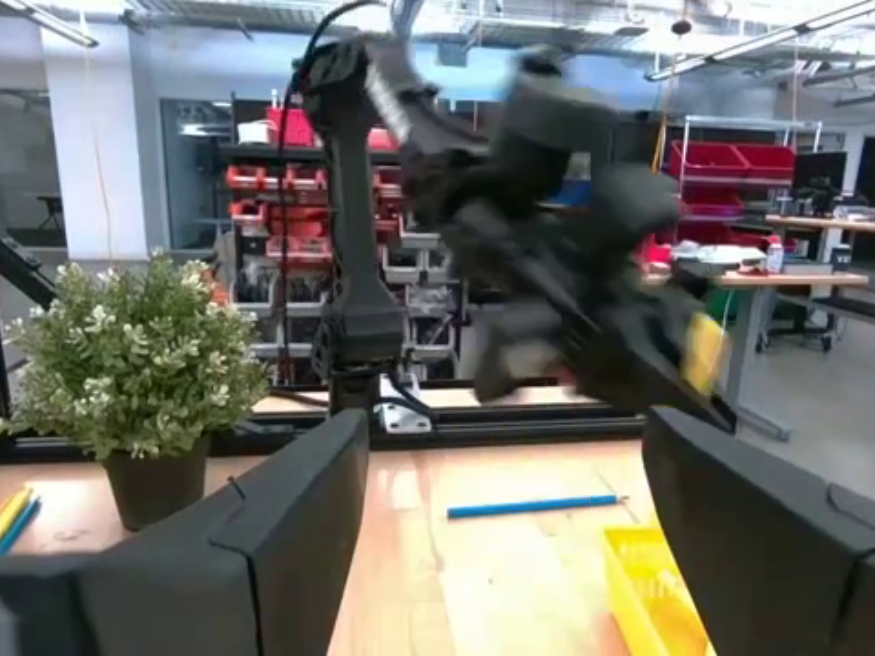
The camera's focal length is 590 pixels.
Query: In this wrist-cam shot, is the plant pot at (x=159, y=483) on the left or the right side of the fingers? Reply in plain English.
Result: Left for the plant pot at (x=159, y=483).
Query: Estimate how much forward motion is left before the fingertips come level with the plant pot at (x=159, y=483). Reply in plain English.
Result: 29.1 centimeters.
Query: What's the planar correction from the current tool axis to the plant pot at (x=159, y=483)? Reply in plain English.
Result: It's 23.9 centimeters to the left and 22.0 centimeters down.
